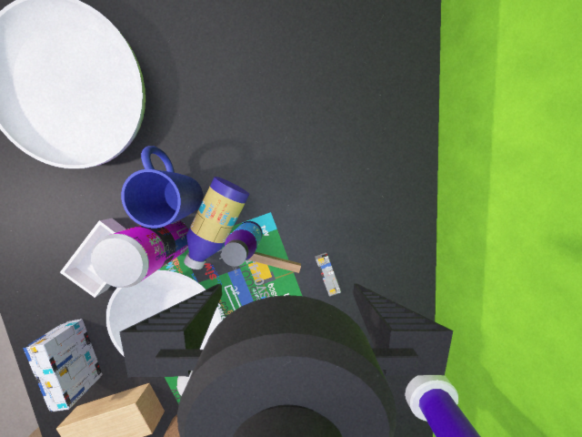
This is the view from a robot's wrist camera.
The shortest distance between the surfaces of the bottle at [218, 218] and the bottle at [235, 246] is 0.2 inches.
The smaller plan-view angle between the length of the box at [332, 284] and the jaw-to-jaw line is 69°.
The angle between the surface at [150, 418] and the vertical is 1°.
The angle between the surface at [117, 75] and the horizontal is 0°.
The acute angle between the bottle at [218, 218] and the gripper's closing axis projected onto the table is 62°.
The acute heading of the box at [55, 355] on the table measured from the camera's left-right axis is 80°.
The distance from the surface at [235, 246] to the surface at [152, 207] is 6.2 inches.
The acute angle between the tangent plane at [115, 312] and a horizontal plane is 52°.
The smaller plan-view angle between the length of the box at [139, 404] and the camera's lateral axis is 20°.
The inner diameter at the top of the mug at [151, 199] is 2.6 inches.
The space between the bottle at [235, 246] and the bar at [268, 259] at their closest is 0.3 inches.
